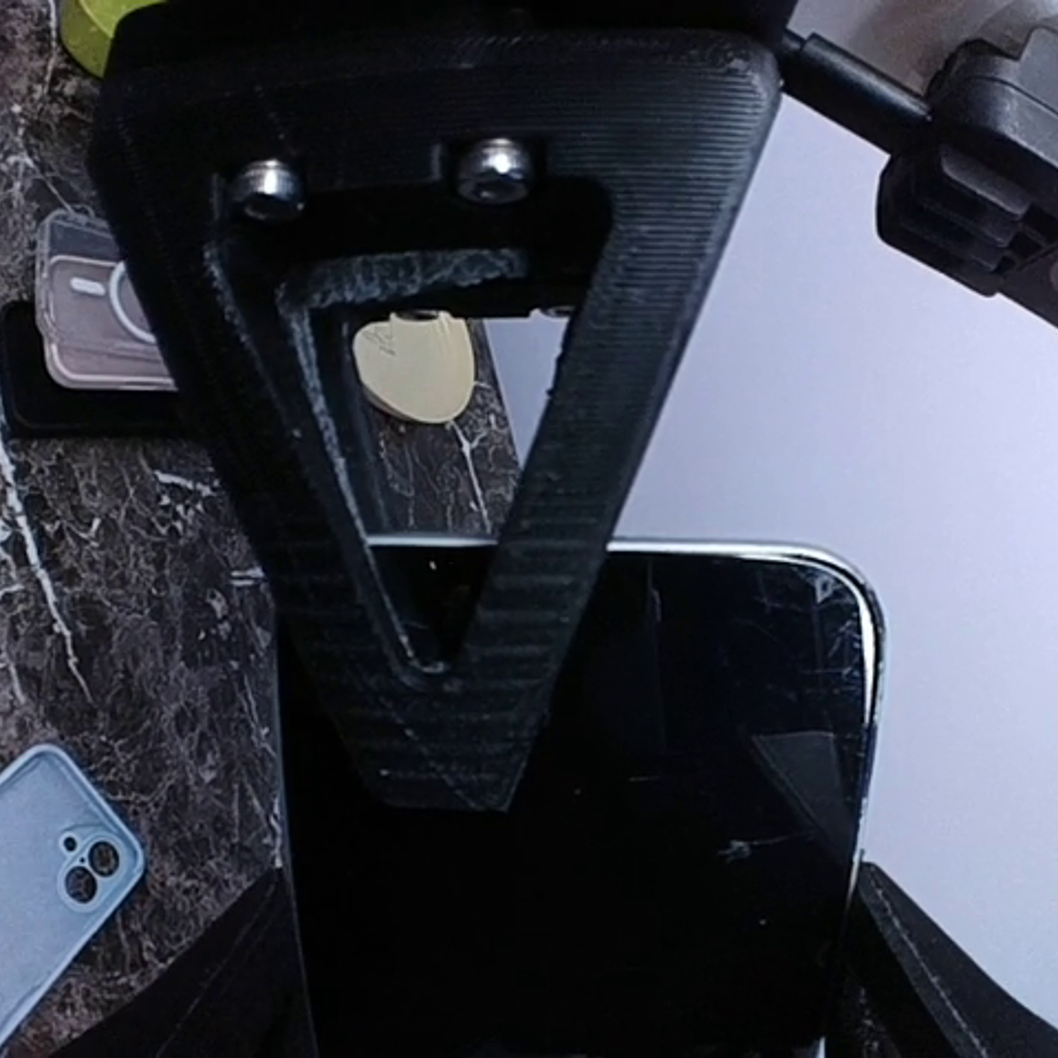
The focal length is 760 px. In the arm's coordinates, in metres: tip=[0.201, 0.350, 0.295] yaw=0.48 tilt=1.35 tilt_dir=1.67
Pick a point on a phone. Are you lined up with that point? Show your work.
Phone: pixel (5, 893)
Spot straight below the gripper: (568, 915)
Offset right in the image ≈ 0.015 m, after correcting for the viewing angle (in raw pixels, the point is left of the landing spot)
Offset up in the image ≈ 0.009 m
Image right, in the arm's axes = (cos(yaw), sin(yaw)) = (cos(0.48), sin(0.48)) = (0.887, 0.462)
Image up, in the arm's axes = (-sin(yaw), cos(yaw)) = (-0.462, 0.887)
Move = offset right · image right + offset up · image up = 0.015 · (0.887, 0.462) + 0.009 · (-0.462, 0.887) = (0.009, 0.015) m
Target = tip + move = (0.201, 0.350) + (0.009, 0.015) = (0.210, 0.365) m
Distance to move = √(0.009² + 0.015²) = 0.017 m
Lined up (within 0.02 m)? 0.017 < 0.02, so yes
